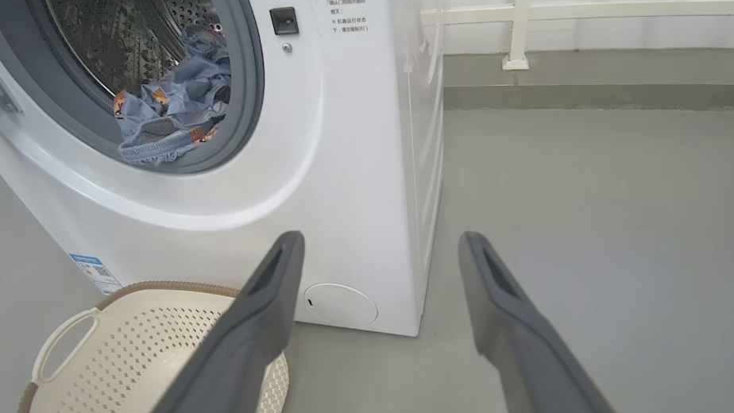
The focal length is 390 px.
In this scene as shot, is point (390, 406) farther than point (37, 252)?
No

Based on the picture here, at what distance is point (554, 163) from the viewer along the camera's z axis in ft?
2.721

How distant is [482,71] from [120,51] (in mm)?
855

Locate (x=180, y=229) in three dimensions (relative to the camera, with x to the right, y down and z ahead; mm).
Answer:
(-235, 30, 492)

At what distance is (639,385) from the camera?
46.7cm

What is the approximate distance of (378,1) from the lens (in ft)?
0.859

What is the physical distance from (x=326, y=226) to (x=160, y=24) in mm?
500

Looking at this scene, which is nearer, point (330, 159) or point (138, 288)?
point (330, 159)

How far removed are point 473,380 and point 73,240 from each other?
0.599 meters

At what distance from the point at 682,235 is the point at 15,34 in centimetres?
94.5

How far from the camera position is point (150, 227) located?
50.3 centimetres

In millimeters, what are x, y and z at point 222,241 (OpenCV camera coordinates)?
(-180, 44, 488)

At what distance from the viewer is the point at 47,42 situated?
1.361 ft

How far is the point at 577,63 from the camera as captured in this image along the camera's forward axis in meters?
1.022

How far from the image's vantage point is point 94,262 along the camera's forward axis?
1.989 ft

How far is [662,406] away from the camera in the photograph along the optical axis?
1.466 ft
